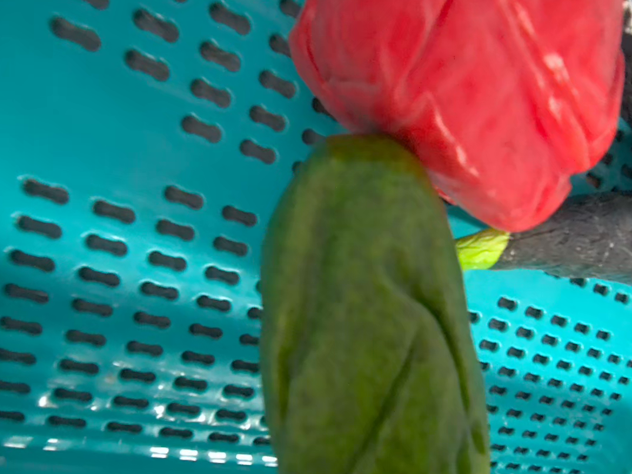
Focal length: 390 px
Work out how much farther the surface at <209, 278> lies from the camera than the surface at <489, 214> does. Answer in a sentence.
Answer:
Seen from the camera, the surface at <209, 278> lies further off than the surface at <489, 214> by about 1.5 inches.
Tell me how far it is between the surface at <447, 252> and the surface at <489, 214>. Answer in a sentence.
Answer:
A straight line from the surface at <447, 252> to the surface at <489, 214> would be 1.1 inches long.
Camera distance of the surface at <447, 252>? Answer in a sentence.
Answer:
The surface at <447, 252> has a depth from the camera of 2.7 inches.
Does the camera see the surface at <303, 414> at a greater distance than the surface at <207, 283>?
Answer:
no
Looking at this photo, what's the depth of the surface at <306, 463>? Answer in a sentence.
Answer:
From the viewpoint of this photo, the surface at <306, 463> is 2.4 inches away.
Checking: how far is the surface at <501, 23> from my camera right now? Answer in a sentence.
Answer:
From where the picture was taken, the surface at <501, 23> is about 2.8 inches away.
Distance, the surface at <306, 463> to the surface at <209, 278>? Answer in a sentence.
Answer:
The surface at <209, 278> lies at a distance from the surface at <306, 463> of about 3.0 inches.
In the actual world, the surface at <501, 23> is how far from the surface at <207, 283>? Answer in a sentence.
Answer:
The straight-line distance between the surface at <501, 23> and the surface at <207, 283> is 3.9 inches.
